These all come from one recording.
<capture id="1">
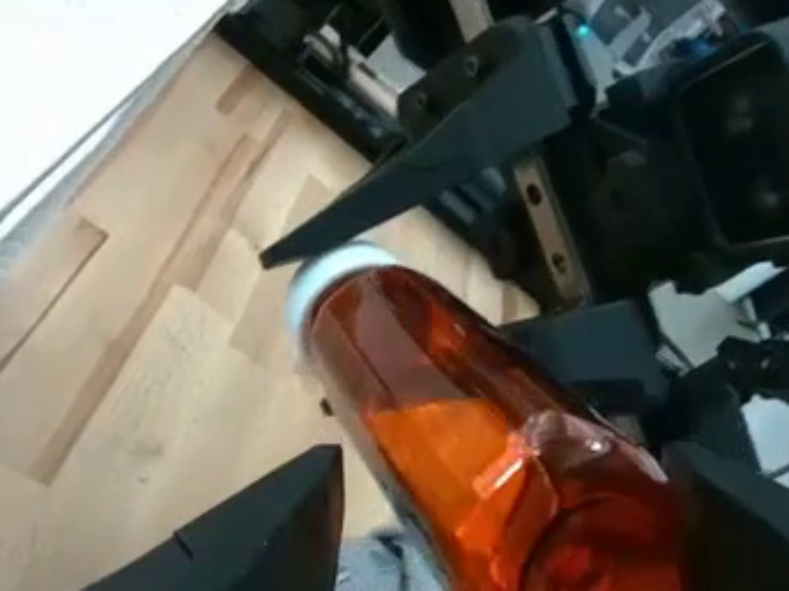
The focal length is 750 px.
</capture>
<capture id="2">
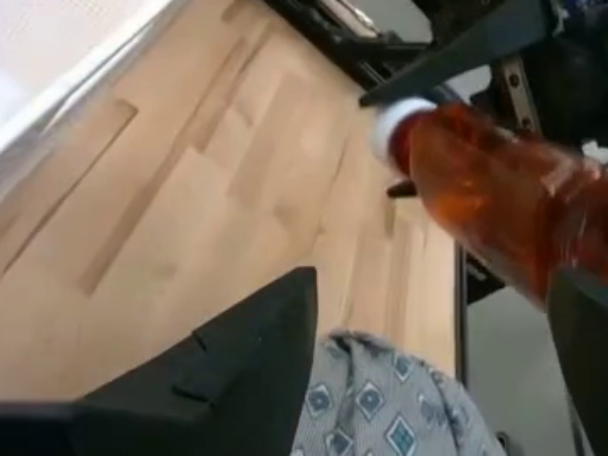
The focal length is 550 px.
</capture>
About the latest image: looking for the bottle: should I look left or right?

Right

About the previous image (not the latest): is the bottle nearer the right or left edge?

Right

